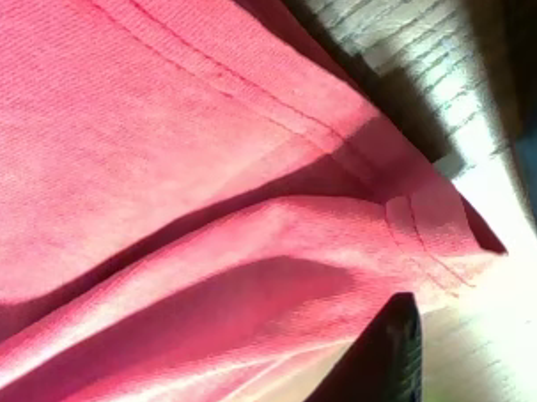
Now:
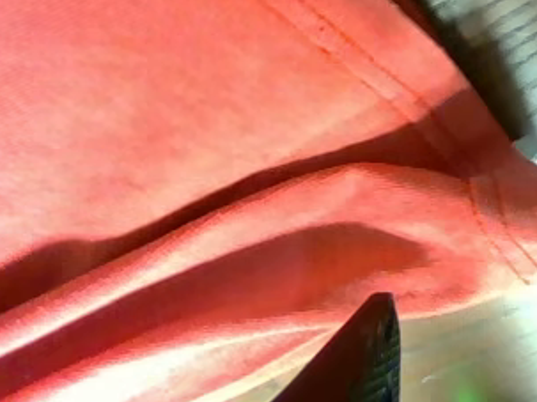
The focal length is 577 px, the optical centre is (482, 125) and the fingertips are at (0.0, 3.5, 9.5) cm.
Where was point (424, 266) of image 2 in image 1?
[353, 290]
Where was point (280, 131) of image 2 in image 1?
[198, 175]
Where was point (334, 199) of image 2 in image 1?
[260, 235]
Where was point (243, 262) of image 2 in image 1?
[176, 306]
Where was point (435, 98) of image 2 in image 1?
[347, 128]
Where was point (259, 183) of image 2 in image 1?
[183, 227]
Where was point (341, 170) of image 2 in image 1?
[264, 206]
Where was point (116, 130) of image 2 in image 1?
[27, 190]
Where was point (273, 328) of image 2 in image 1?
[210, 369]
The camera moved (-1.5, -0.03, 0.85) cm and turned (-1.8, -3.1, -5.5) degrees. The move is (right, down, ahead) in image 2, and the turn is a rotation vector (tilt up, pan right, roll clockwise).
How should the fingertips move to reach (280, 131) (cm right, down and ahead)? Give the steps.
In image 1: (198, 175)
Lens distortion: small
Without the rotation = (198, 175) rotated by (1.8, 3.1, 5.5) degrees = (234, 131)
Shift in x = 234 - 280 = -46 px
Pixels from centre = 234 - 482 = -248 px
Depth = (focal length × move right - pixels from centre × move ahead) / shift = (577 × (-1.5) - (-248) × 0.85) / (-46) = (-865.5 - (-210.8)) / (-46) = -654.7 / (-46) = 14.2 cm
Right of the camera = (x - centre x) × depth / focal length = (280 - 482) × 14.2 / 577 = -5.0 cm
Down from the camera = (y - centre y) × depth / focal length = (131 - 125) × 14.2 / 577 = 0.1 cm
Offset = (right, down, depth) - fingertips = (-5.0, 0.1, 14.2) - (0.0, 3.5, 9.5) = (-5.0, -3.4, 4.7) cm
Between the fingers? no
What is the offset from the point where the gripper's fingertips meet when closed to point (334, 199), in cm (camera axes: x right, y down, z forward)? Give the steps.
In image 1: (260, 235)
Lens distortion: small
Without the rotation = (260, 235) rotated by (1.8, 3.1, 5.5) degrees = (288, 195)
Shift in x = 288 - 334 = -46 px
Pixels from centre = 288 - 482 = -194 px
Depth = (focal length × move right - pixels from centre × move ahead) / shift = (577 × (-1.5) - (-194) × 0.85) / (-46) = (-865.5 - (-164.9)) / (-46) = -700.6 / (-46) = 15.2 cm
Right of the camera = (x - centre x) × depth / focal length = (334 - 482) × 15.2 / 577 = -3.9 cm
Down from the camera = (y - centre y) × depth / focal length = (199 - 125) × 15.2 / 577 = 1.9 cm
Offset = (right, down, depth) - fingertips = (-3.9, 1.9, 15.2) - (0.0, 3.5, 9.5) = (-3.9, -1.6, 5.7) cm
Between the fingers? no
